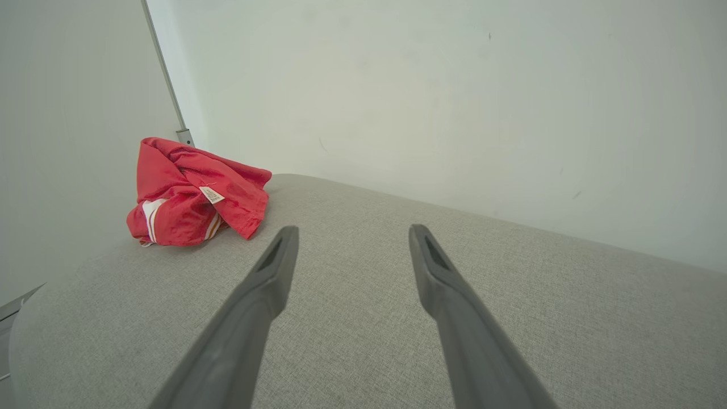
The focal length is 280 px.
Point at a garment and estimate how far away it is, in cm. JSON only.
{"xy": [193, 196], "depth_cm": 36.2}
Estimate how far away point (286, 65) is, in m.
0.685
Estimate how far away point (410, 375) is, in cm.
21.1
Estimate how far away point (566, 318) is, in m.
0.252
